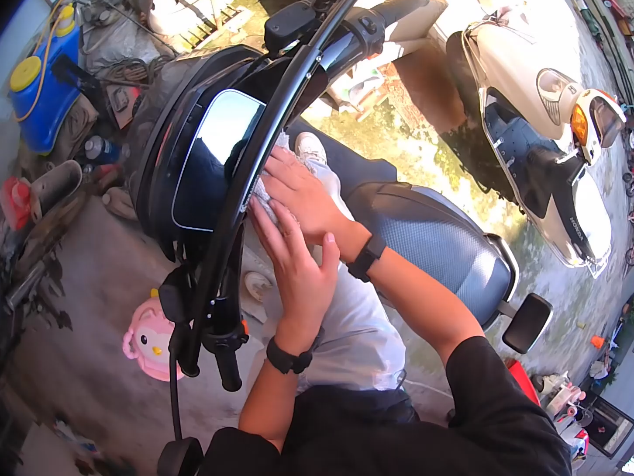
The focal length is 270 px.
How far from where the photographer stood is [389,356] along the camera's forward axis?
17.72 inches

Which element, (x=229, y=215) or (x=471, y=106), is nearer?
(x=229, y=215)

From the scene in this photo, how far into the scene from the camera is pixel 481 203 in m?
1.56

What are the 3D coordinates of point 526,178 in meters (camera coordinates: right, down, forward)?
(1.303, -0.400, 1.283)

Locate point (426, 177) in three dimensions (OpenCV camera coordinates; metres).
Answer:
(0.622, -0.355, 1.432)

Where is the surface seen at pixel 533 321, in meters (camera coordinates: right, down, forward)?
(0.780, 0.304, 0.707)

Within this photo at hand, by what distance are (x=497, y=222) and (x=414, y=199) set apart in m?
1.39

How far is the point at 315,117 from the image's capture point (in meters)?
1.25

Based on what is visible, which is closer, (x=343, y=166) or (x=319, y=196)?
(x=319, y=196)

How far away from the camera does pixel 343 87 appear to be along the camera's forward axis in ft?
3.83

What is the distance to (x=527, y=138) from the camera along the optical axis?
1226 millimetres

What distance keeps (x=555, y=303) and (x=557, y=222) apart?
75.04 inches

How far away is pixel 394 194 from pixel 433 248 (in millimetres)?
185

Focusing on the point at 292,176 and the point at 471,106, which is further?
the point at 471,106

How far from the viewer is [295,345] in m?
0.32

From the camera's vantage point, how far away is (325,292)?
321mm

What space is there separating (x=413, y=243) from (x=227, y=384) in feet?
1.80

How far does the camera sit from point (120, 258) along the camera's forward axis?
1.06 m

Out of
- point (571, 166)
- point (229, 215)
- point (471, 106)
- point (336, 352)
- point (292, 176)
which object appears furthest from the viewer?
point (471, 106)

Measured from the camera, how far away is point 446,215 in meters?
0.70

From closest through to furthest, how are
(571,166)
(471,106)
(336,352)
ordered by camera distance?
1. (336,352)
2. (571,166)
3. (471,106)

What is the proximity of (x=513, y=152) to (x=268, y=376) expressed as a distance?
1718 millimetres

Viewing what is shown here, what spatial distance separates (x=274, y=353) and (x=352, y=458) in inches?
6.68
